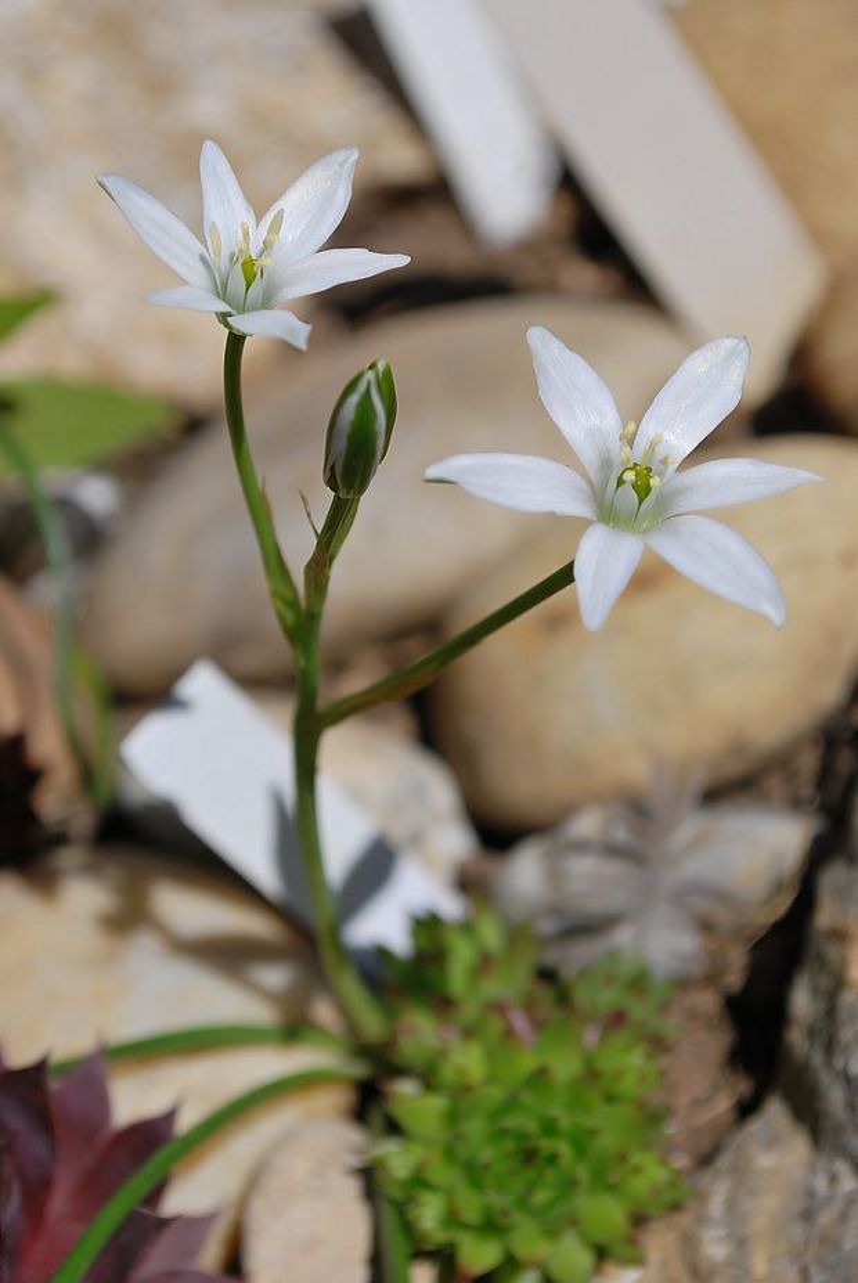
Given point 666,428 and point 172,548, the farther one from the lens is point 172,548.
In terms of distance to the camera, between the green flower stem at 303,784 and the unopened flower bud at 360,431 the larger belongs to the green flower stem.
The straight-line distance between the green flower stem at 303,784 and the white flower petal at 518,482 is 6 cm.
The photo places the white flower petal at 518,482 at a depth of 19 cm.
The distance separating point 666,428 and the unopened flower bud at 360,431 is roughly 3 cm.
